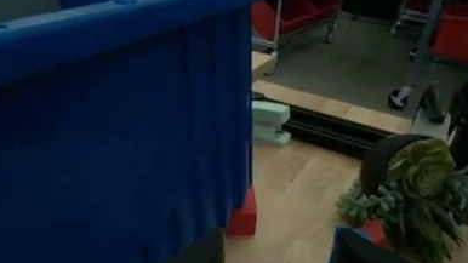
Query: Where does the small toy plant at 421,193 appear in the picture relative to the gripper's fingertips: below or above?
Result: Above
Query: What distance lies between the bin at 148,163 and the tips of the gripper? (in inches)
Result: 5.2
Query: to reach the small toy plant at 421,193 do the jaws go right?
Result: Yes
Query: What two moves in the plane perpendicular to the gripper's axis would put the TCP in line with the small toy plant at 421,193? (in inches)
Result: right by 6.2, down by 3.5
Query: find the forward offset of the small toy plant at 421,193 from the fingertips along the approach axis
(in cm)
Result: 25.9
